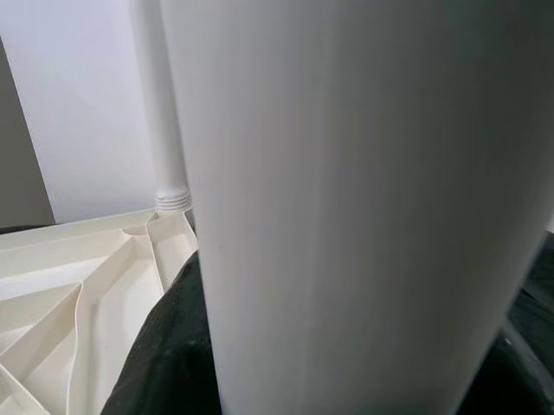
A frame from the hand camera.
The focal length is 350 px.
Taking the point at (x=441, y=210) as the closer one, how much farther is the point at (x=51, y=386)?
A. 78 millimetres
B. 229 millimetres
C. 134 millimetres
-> B
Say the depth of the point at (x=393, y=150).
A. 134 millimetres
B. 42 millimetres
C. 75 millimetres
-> B
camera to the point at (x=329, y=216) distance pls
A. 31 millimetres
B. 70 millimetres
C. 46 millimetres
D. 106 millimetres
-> C
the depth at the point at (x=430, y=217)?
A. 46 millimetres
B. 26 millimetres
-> A
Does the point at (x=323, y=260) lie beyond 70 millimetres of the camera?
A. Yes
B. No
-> B
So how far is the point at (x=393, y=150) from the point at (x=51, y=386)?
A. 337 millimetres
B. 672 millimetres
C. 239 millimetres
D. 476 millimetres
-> A
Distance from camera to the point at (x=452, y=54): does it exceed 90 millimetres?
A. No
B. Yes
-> A
